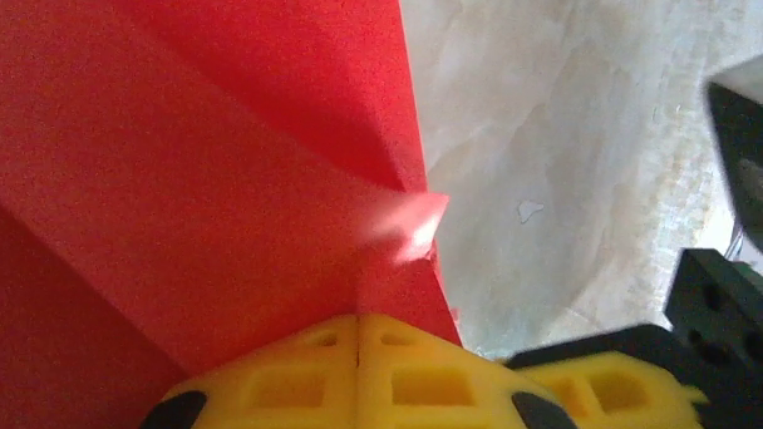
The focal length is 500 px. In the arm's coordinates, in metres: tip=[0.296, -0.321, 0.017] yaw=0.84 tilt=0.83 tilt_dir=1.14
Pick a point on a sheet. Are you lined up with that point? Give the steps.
Sheet: at (185, 104)
Going straight down, the gripper lands at: (352, 337)
Error right in the picture ≈ -0.031 m
Error up in the picture ≈ 0.048 m
Picture right, in the arm's axes = (cos(yaw), sin(yaw)) = (cos(0.84), sin(0.84)) = (0.667, 0.745)
Picture up, in the arm's axes = (-sin(yaw), cos(yaw)) = (-0.745, 0.667)
Move = error right × picture right + error up × picture up = -0.031 × (0.667, 0.745) + 0.048 × (-0.745, 0.667) = (-0.056, 0.009) m
New position = tip + move = (0.296, -0.321) + (-0.056, 0.009) = (0.240, -0.312) m
Distance to move = √((-0.056)² + 0.009²) = 0.057 m
Lined up (within 0.02 m)? 0.057 ≥ 0.02, so no
